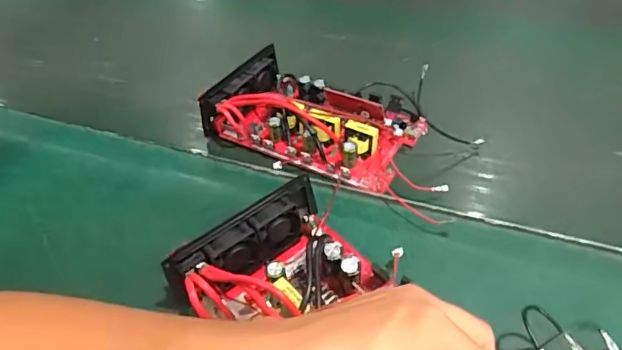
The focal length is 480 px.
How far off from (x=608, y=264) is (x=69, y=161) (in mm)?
529

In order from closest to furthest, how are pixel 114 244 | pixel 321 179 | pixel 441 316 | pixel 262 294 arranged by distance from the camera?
pixel 441 316, pixel 262 294, pixel 114 244, pixel 321 179

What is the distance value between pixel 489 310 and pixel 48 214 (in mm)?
415

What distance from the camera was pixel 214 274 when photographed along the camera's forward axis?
353 mm

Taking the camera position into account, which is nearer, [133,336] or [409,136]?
[133,336]

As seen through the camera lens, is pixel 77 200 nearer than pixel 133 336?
No

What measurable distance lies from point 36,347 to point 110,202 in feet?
0.727

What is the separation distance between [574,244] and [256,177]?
0.299 m

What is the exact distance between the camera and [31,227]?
46.7 centimetres

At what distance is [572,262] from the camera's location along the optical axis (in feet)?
1.290

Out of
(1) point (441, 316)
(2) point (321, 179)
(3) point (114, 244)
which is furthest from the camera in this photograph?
(2) point (321, 179)

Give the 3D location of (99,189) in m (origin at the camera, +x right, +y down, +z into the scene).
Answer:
(-0.216, 0.015, 0.491)

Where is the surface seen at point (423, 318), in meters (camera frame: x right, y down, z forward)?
(0.055, 0.070, 0.235)

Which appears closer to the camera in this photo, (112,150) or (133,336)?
(133,336)

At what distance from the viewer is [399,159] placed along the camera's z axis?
0.513 meters

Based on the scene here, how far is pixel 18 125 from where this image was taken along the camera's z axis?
0.580m

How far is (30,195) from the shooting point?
493 millimetres

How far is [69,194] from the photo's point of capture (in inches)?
19.26

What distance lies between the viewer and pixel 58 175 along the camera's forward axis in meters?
0.508

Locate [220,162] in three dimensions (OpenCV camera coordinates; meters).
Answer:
(-0.097, -0.013, 0.514)

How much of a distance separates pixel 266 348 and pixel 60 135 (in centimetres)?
43.1

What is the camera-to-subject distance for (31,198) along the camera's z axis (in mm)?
490

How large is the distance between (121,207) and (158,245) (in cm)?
6.4
